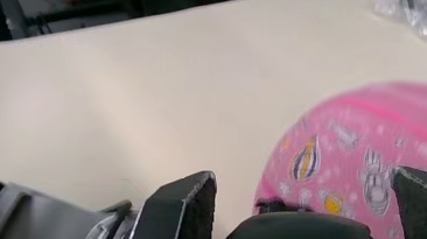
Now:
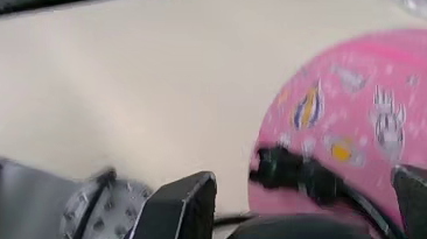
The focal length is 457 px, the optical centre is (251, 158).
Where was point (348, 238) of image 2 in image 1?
on the gripper
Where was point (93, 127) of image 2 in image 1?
[115, 151]
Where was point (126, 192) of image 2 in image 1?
hidden
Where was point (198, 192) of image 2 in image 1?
on the gripper
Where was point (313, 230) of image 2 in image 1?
on the gripper
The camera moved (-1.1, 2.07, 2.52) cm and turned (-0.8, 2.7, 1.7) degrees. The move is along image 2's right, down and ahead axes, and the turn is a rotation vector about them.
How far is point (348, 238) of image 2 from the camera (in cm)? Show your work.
In image 1: it moves with the camera, so can't triangulate
Depth by eye ≈ 7.8 cm
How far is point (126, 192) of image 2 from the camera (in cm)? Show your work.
In image 1: hidden, so can't triangulate
Depth by eye ≈ 25.2 cm
